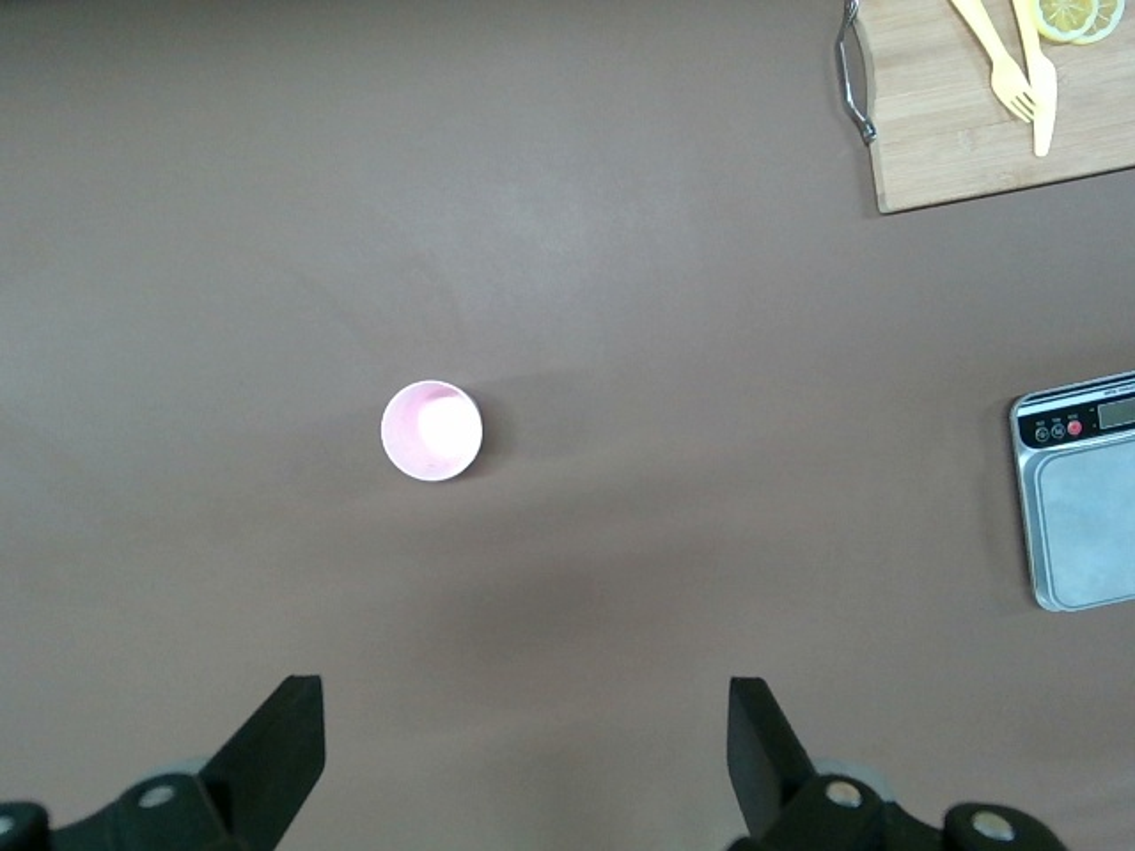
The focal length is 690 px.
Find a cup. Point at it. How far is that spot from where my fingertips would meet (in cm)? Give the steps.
Where the fingertips would meet: at (529, 693), depth ≈ 16.4 cm
Cup: at (431, 431), depth ≈ 59.5 cm
Forward = object depth - fingertip depth = 59.5 - 16.4 = 43.1 cm
Right of the fingertips ≈ -11.2 cm
Down from the fingertips ≈ -6.4 cm
Straight-line distance = sqrt(forward^2 + right^2 + down^2) = sqrt(43.1^2 + (-11.2)^2 + (-6.4)^2) = 45.0 cm
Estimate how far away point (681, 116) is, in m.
0.575
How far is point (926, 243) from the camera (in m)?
0.594
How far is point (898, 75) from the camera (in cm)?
57.7
